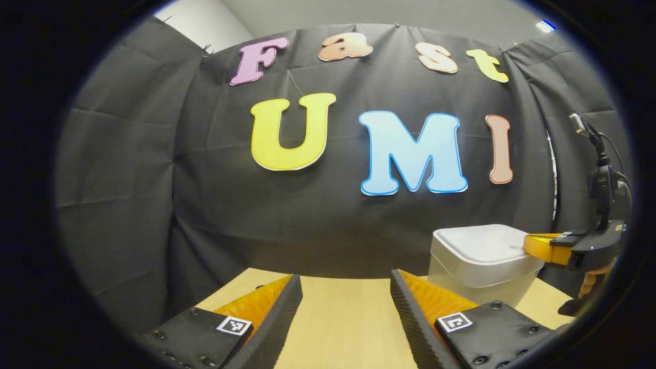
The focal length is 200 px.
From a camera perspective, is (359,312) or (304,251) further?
(304,251)

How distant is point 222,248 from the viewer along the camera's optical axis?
70.1 cm

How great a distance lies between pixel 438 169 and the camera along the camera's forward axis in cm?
57.1

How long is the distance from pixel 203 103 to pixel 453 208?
3.846ft

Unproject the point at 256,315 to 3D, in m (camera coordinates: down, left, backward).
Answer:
(0.083, 0.043, -0.081)

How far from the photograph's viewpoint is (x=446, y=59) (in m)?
0.568

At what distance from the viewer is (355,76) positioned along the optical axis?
63.0 cm

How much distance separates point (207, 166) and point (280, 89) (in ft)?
1.531

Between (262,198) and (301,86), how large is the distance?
504 mm

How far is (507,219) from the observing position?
506 millimetres

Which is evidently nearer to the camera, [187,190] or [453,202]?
[453,202]

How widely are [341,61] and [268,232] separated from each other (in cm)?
80.7

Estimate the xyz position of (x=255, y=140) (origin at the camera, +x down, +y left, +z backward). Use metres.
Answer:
(-0.186, 0.271, -0.671)

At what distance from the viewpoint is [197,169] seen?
0.718 meters

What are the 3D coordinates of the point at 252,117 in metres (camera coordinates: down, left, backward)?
(-0.296, 0.299, -0.681)

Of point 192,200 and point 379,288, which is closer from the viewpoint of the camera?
point 379,288

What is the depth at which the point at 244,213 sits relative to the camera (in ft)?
2.228

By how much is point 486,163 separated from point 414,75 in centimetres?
47.4

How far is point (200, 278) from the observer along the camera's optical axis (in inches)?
28.02

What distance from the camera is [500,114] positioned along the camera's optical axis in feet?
1.711

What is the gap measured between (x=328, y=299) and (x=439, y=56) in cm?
116.1
